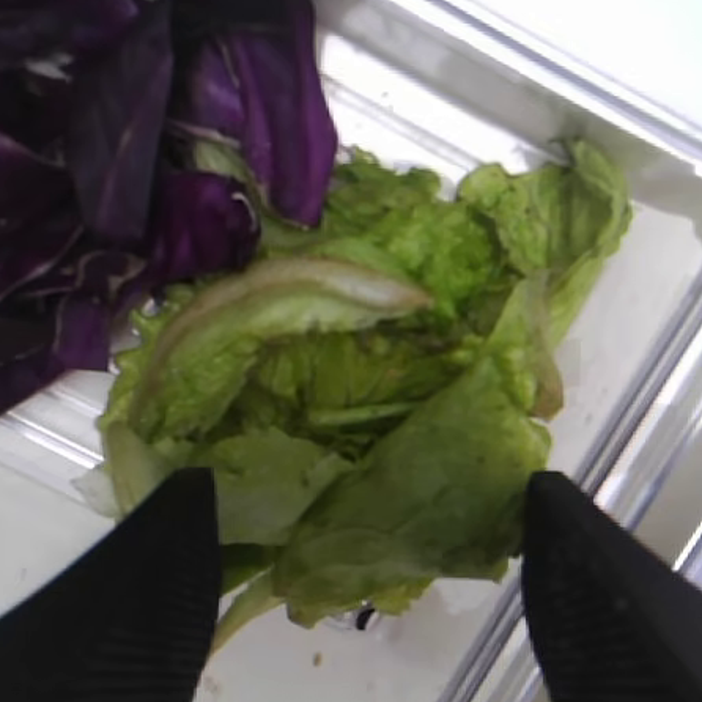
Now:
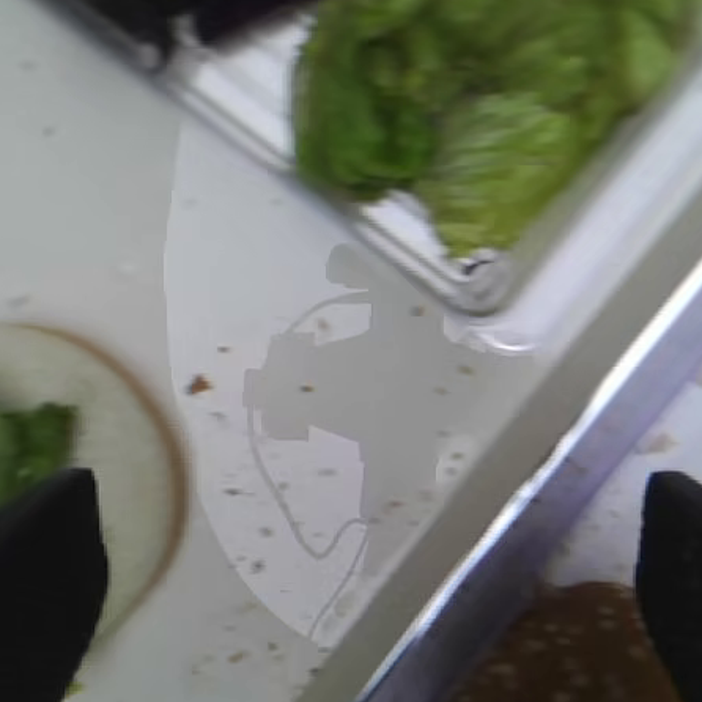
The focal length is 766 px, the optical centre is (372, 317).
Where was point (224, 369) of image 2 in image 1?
out of view
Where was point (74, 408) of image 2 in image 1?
out of view
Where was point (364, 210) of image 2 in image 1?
hidden
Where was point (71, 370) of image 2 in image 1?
out of view
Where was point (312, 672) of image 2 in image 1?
out of view
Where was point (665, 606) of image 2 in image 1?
on the gripper
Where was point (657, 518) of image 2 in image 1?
on the gripper
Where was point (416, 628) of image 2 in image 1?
out of view
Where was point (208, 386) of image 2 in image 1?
out of view
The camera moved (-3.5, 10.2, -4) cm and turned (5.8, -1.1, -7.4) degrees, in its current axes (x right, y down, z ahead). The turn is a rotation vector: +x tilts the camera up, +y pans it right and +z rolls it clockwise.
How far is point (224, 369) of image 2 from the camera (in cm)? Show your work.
Same point in image 1: out of view, so can't triangulate
Depth by eye: about 22.3 cm
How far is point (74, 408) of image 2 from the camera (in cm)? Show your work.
Same point in image 1: out of view, so can't triangulate
Depth by eye: about 21.2 cm
